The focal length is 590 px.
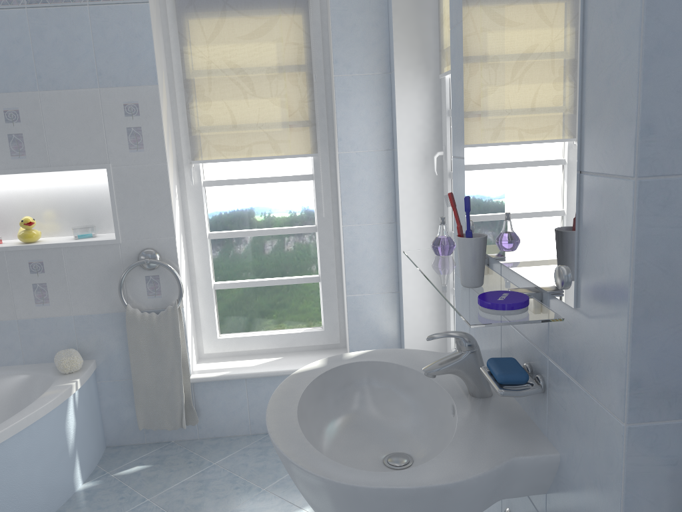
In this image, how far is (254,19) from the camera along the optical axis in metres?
2.68

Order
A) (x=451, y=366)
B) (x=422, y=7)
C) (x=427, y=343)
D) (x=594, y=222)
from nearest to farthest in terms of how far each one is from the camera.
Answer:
(x=594, y=222) → (x=451, y=366) → (x=422, y=7) → (x=427, y=343)

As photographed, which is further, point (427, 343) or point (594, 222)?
point (427, 343)

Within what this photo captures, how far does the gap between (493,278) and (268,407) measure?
0.55 m

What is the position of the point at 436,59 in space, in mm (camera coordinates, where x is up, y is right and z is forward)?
(834, 406, 2510)

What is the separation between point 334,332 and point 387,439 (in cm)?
165

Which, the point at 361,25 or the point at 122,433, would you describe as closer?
the point at 361,25

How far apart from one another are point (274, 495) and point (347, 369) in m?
1.15

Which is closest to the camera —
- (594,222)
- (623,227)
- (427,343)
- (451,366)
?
(623,227)

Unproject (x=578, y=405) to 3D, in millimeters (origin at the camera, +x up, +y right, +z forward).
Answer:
(-237, 378, 941)

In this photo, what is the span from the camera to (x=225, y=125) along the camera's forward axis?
2.77 m

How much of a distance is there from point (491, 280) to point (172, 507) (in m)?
1.79

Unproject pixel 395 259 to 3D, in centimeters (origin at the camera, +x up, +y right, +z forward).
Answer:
(-1, 25, 277)

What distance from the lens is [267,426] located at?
1.19 metres

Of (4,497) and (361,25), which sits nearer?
(4,497)

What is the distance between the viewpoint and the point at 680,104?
72 cm

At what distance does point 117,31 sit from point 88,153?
532mm

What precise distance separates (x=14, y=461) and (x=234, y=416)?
98 cm

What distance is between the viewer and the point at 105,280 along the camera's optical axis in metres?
2.70

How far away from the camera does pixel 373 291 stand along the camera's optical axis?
2.79m

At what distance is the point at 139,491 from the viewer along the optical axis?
97.5 inches

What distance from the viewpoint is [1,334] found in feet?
8.91

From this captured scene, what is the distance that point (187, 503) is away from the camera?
2.37 meters
